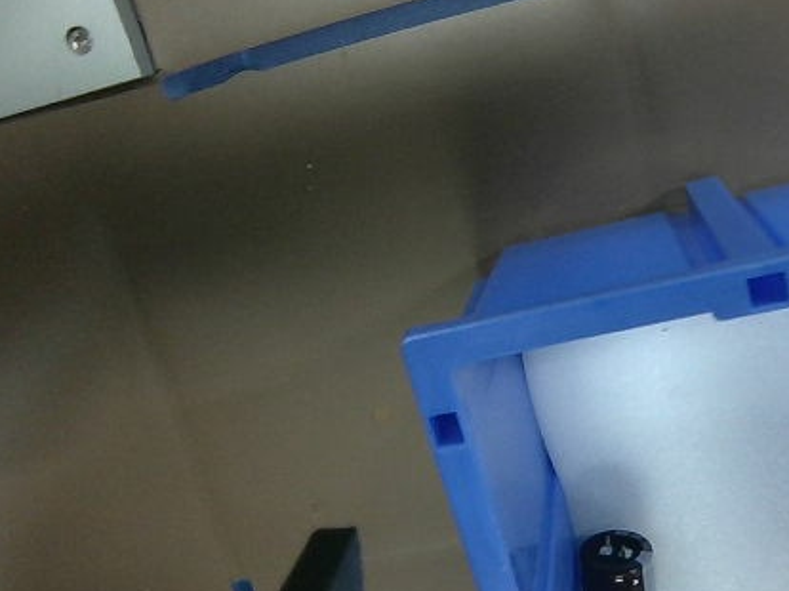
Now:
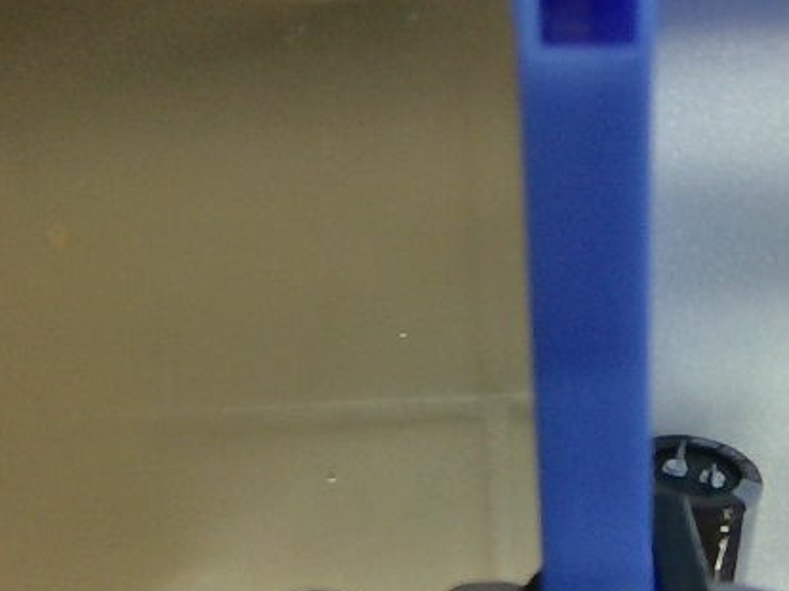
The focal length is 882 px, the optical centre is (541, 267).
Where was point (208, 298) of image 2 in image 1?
hidden
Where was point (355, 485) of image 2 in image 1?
hidden
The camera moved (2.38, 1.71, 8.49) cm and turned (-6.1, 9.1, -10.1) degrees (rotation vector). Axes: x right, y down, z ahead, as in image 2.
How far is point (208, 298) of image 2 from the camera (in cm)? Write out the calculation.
Match in image 1: hidden, so can't triangulate
Depth: about 31.3 cm
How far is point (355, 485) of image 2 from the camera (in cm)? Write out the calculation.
Match in image 1: hidden, so can't triangulate
Depth: about 34.2 cm
